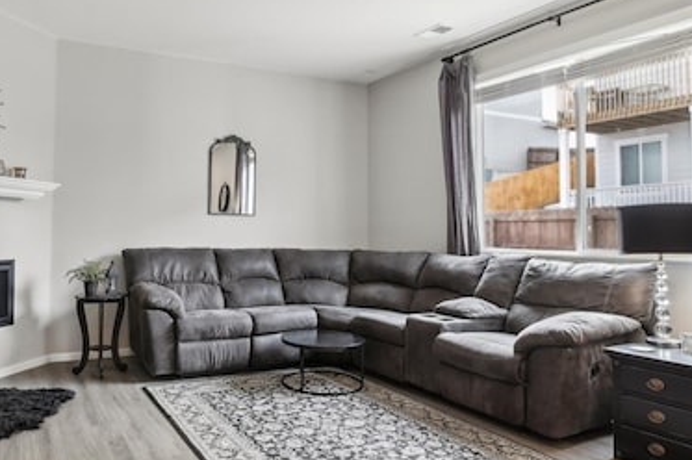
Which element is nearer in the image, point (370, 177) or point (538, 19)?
point (538, 19)

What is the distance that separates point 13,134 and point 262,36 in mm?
2162

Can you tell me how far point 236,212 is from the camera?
5076 millimetres

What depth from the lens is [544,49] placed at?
4339mm

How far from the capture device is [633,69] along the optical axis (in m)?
4.02

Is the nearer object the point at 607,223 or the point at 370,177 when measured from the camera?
the point at 607,223

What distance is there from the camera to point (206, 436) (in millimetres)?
2669

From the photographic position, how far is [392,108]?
575cm

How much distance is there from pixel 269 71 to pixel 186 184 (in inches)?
59.1

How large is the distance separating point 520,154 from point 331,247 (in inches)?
81.0

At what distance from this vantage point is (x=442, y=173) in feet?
16.8

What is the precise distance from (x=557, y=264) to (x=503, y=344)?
0.86 m

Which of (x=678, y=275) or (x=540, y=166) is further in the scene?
(x=540, y=166)

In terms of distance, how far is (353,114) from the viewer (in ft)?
19.7

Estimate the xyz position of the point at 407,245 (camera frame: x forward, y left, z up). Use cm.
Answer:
(552, -57, -17)

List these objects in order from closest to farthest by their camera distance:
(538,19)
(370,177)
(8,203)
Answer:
(8,203), (538,19), (370,177)

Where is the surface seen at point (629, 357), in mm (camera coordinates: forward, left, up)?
(2826, -1335, -626)

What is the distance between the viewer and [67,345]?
4.07 meters

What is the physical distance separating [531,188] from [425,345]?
6.08 ft

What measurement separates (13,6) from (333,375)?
3640mm

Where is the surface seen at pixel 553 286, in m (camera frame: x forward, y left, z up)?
(3.75, -1.32, -0.38)

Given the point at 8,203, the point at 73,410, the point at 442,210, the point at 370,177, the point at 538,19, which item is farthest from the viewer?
the point at 370,177

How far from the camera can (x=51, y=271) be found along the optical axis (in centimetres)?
401
